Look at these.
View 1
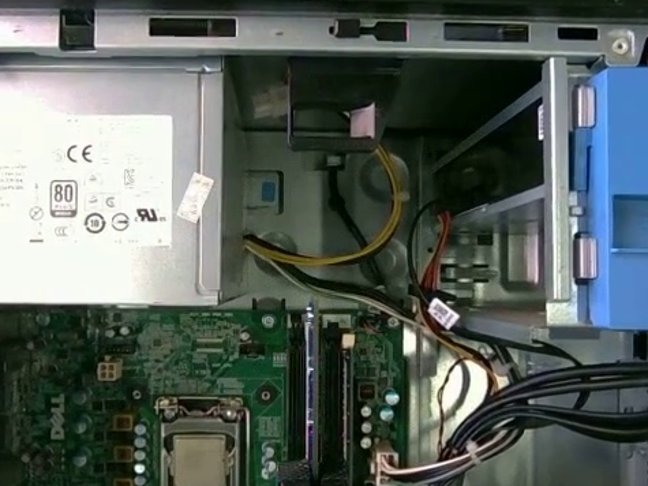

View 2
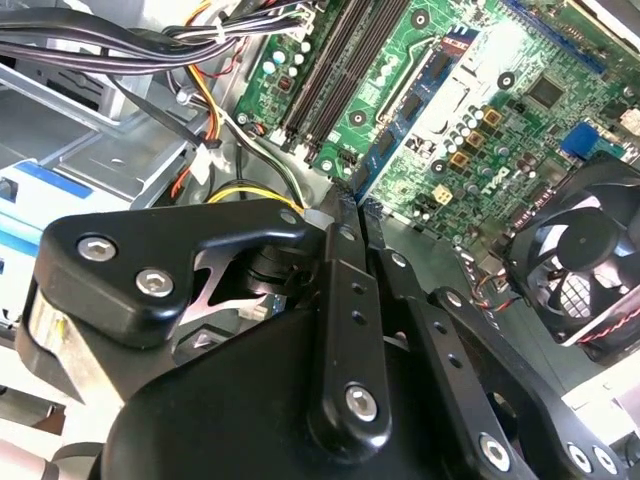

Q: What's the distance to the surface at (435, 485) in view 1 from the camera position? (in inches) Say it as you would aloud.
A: Ten inches
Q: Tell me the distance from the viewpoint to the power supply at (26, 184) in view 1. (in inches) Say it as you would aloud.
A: Seven inches
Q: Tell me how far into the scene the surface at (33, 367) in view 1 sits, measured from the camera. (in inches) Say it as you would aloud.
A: Twelve inches
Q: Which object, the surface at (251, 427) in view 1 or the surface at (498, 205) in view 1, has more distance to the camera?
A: The surface at (251, 427) in view 1
